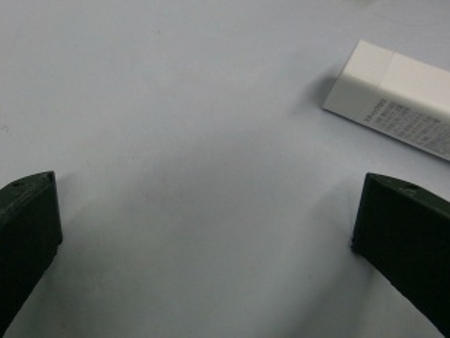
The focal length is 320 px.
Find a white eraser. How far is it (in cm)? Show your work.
Location: (417, 112)
Opposite edges: (404, 141), (434, 67)
Size in pixels = sqrt((434 - 404)^2 + (141 - 67)^2) = 80 px
True size ≈ 2.5 cm
Depth = focal length * true size / size in pixels = 320 * 2.5 / 80 = 10.0 cm
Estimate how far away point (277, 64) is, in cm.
13.0
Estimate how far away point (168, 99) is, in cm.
12.3
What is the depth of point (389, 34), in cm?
13.7
